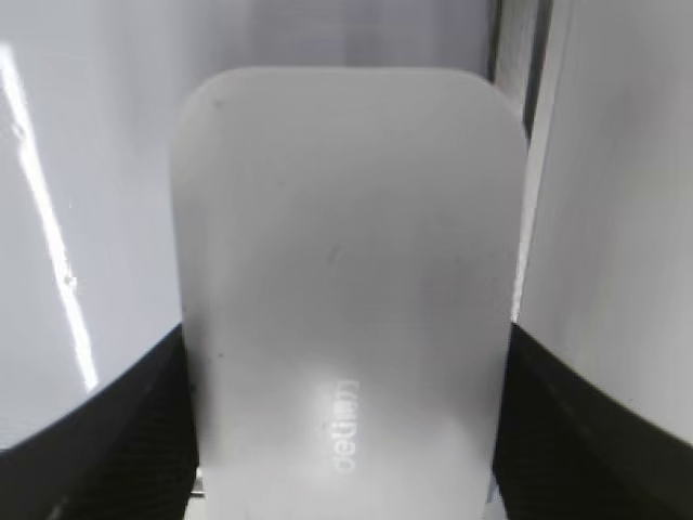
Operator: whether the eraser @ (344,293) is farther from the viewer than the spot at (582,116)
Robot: No.
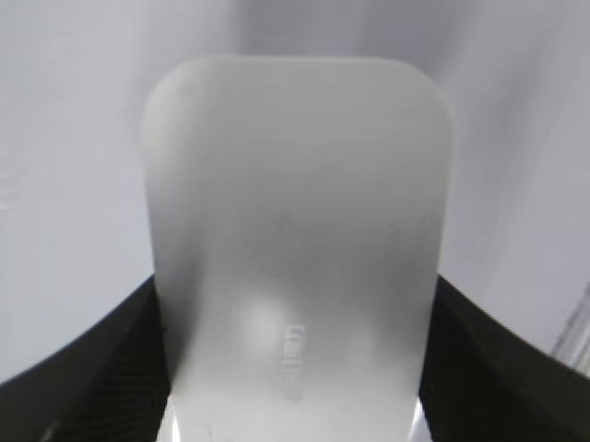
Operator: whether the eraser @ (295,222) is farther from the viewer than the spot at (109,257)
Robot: No.
